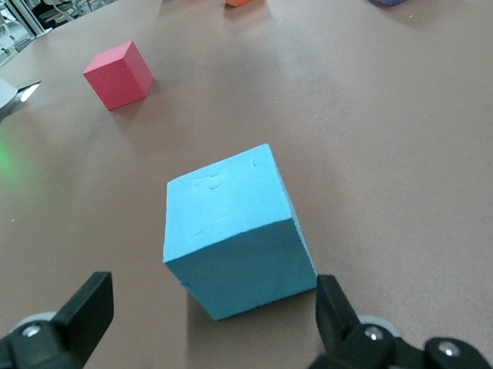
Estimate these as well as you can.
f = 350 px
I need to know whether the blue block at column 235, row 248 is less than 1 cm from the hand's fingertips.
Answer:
nope
